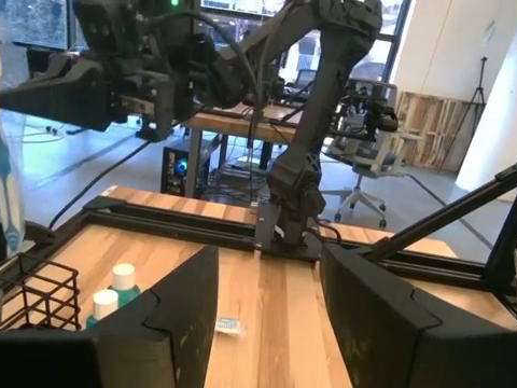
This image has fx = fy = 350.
Suppose you stand behind the camera facing the same way. Which shoulder, left or right, is the bottle seen at (x=125, y=286) closer to? Return JSON. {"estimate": "left"}
Going to the bottle seen at (x=125, y=286) and then back again, does the gripper move leftward first, in the camera's view? Return JSON. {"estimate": "yes"}
